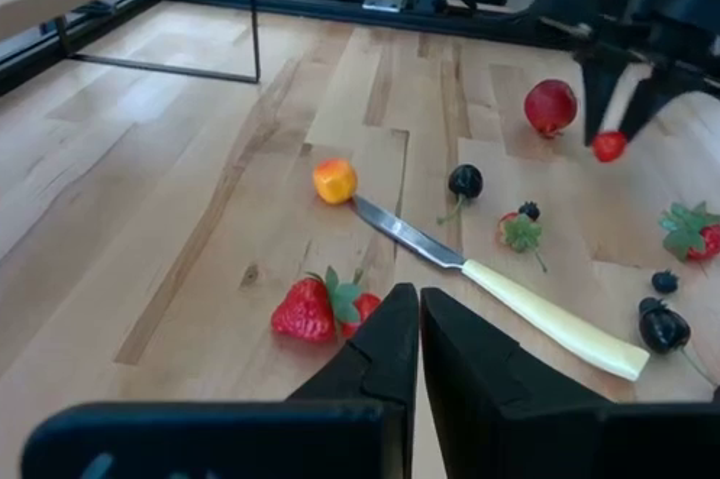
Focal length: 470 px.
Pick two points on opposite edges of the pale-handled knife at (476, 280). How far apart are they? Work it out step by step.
Real span ≈ 18.2 cm
Opposite edges: (366, 221), (641, 370)
Span in the image = √((641 - 366)² + (370 - 221)²) = 313 px
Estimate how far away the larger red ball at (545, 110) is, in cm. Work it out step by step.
Real span ≈ 4.5 cm
Opposite edges: (530, 123), (570, 90)
Span in the image = √((570 - 530)² + (123 - 90)²) = 52 px
Depth = focal length × real span / span in the image = 470 × 4.5 / 52 = 40.7 cm
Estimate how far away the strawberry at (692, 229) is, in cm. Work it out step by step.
Real span ≈ 3.4 cm
Opposite edges: (692, 210), (692, 259)
Span in the image = 259 - 210 = 49 px
Depth = focal length × real span / span in the image = 470 × 3.4 / 49 = 32.6 cm
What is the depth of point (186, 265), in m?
0.28
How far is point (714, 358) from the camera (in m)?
0.26
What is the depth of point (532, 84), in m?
0.53
